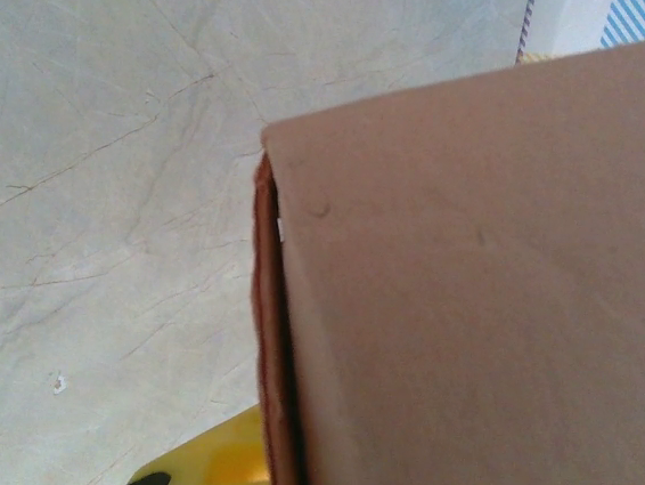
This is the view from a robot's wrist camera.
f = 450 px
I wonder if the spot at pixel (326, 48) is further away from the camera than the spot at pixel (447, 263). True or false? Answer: true
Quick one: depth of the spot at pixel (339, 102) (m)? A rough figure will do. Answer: 0.30 m
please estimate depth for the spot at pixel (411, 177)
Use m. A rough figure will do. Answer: 0.07 m
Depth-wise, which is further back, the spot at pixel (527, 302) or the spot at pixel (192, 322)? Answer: the spot at pixel (192, 322)
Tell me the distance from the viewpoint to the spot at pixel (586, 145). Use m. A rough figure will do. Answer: 0.07 m
